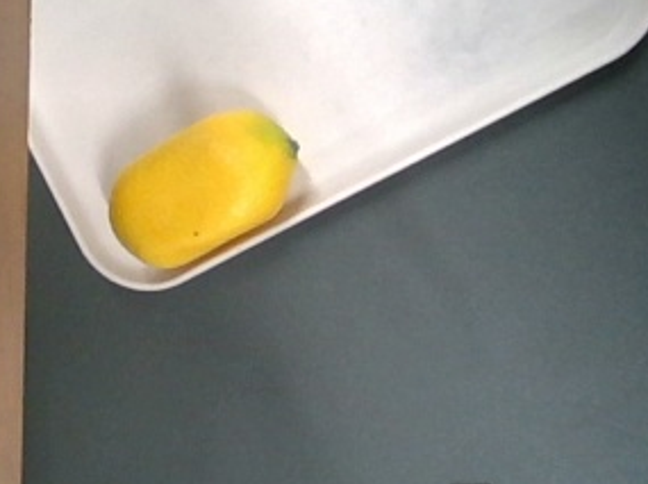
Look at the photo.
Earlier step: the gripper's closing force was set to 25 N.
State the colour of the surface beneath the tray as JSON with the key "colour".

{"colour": "dark grey-green"}

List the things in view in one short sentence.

In view are a yellow fruit, a white tray, a dark surface and a tan strip at the left edge.

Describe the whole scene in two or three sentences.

A yellow, lemon-like fruit with a greenish tip lies in the corner of a white tray with rounded edges. The tray rests on a dark grey-green surface, and a tan strip runs along the left edge of the view.

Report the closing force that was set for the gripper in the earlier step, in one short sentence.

The gripper's closing force was set to 25 N.

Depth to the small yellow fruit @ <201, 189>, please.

About 339 millimetres.

